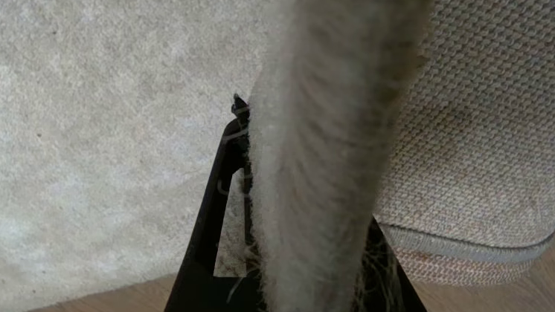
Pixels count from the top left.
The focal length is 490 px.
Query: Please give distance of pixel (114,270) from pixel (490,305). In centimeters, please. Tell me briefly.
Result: roughly 37.3cm
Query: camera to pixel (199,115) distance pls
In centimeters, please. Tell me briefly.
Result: Somewhere near 31.8cm.
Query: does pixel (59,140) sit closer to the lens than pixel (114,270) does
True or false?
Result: true
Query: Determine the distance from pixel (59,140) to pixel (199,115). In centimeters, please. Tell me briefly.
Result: About 12.2cm apart.
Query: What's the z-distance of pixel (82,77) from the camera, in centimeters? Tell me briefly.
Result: About 30.3cm.
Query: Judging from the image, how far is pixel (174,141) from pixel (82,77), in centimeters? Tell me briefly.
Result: Looks like 7.7cm.
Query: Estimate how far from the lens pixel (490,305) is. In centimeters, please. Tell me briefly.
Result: Roughly 45.1cm from the viewpoint.
